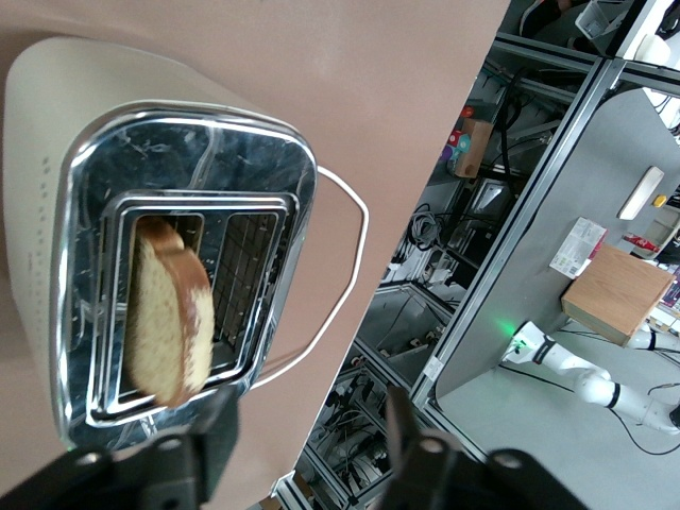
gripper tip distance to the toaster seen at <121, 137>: 0.147 metres
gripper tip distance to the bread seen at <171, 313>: 0.103 metres
